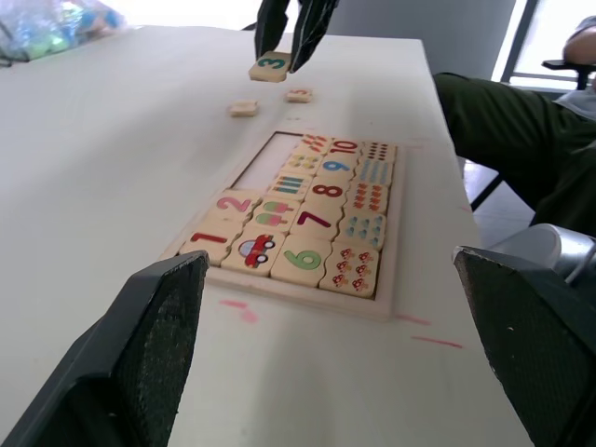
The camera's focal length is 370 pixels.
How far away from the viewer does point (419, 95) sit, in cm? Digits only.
45.6
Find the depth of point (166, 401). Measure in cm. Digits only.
7.0
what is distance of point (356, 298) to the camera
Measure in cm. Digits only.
18.8
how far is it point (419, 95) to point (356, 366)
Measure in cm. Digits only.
39.0
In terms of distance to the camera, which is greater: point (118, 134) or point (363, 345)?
point (118, 134)
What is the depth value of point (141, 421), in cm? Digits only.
6.1
